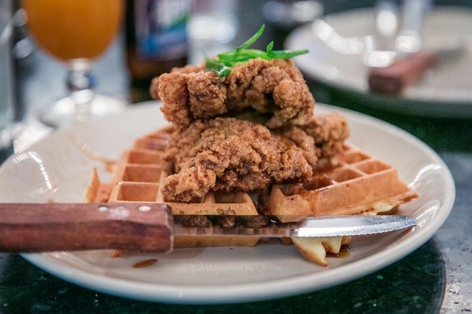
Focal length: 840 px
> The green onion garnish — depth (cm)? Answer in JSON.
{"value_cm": 45.8}
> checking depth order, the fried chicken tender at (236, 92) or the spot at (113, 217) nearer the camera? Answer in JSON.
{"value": "spot at (113, 217)"}
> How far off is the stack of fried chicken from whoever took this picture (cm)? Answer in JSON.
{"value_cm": 44.3}
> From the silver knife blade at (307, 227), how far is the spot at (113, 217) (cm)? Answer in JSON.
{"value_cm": 9.7}
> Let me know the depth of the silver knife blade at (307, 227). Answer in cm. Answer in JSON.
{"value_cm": 41.2}
